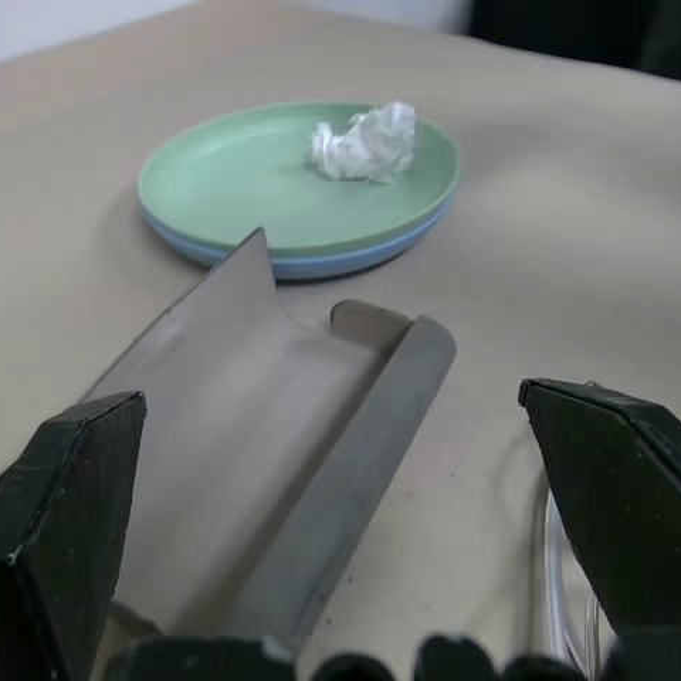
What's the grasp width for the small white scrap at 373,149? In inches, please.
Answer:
1.5 inches.
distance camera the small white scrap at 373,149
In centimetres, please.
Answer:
34.9 centimetres.
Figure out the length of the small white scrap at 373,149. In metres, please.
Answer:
0.069 metres.
